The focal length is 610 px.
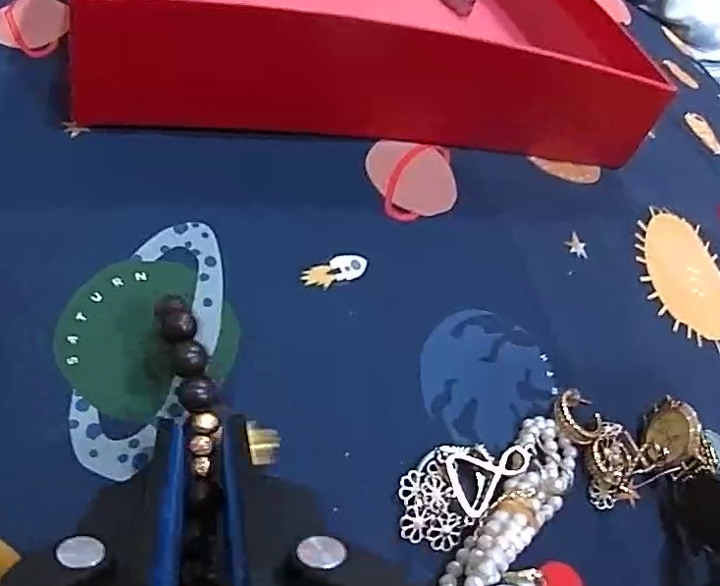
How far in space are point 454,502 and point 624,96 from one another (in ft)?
0.577

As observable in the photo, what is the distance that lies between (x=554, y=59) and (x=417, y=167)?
66mm

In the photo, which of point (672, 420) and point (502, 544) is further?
point (672, 420)

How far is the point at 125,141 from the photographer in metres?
0.179

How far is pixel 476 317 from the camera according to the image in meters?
0.188

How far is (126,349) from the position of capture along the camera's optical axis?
0.463 ft

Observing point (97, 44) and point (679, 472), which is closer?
point (97, 44)

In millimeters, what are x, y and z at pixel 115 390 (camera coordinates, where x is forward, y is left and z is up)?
(134, 58, -24)

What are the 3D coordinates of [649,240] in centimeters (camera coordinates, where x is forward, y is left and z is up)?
(24.7, -13.2, 2.1)

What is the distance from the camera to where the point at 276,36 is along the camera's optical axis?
0.167 metres

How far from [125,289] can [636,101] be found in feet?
0.703

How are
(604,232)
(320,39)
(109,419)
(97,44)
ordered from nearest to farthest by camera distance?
(109,419) < (97,44) < (320,39) < (604,232)

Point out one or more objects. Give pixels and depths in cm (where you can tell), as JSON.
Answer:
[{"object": "dark bead bracelet", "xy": [189, 363]}, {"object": "red tray", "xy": [359, 103], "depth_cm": 19.9}]

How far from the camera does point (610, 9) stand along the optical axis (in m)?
0.429

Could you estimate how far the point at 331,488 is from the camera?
0.461 ft

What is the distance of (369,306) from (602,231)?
122 mm

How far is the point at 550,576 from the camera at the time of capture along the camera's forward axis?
14.7 cm

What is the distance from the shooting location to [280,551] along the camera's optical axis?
0.076 meters
